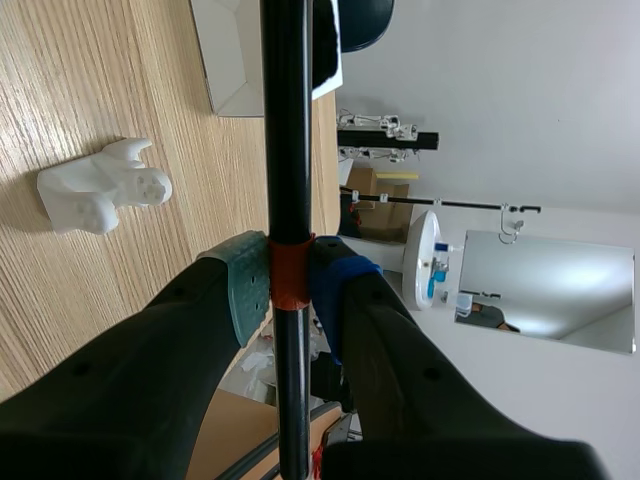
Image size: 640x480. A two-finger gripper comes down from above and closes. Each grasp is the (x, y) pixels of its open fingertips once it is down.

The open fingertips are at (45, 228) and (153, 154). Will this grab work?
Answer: Yes

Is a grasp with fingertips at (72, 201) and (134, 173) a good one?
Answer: No

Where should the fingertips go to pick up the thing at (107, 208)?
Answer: [[43, 214], [154, 164]]

